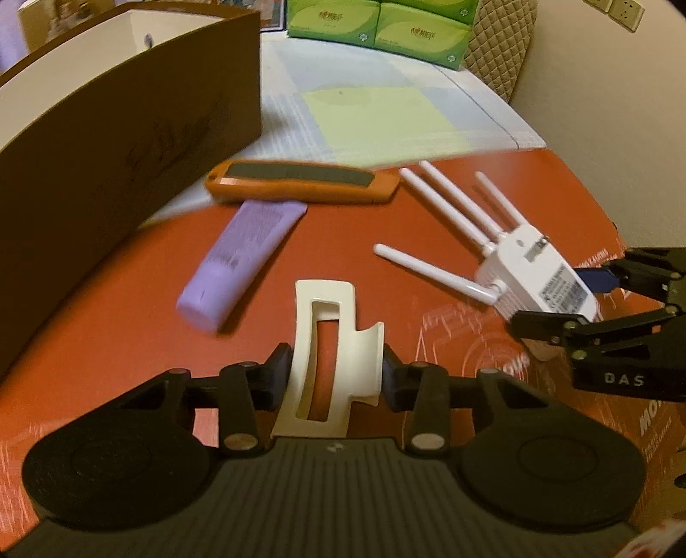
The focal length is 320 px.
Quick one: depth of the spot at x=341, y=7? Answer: That's 33.3 cm.
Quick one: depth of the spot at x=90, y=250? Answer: That's 16.9 cm.
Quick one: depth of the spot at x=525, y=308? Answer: That's 17.3 cm.
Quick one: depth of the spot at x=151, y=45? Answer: That's 25.0 cm.
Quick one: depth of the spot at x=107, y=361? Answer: That's 15.5 cm.
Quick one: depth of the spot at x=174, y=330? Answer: That's 17.2 cm.
